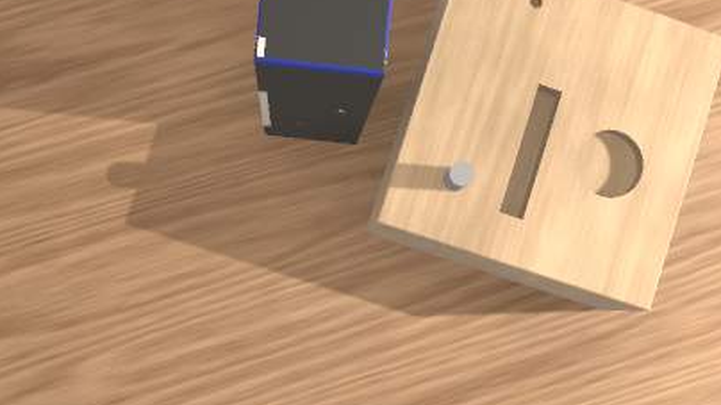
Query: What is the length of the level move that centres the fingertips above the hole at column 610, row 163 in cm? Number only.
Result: 13.1
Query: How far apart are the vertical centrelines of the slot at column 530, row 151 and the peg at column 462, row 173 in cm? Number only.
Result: 3.0
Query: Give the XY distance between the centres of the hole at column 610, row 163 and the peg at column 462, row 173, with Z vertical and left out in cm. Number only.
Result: 5.8
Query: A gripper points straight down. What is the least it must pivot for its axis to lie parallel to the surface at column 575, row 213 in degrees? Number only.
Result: 90
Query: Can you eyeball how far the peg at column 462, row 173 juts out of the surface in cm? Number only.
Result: 1.5
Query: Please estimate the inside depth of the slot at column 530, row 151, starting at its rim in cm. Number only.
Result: 0.9
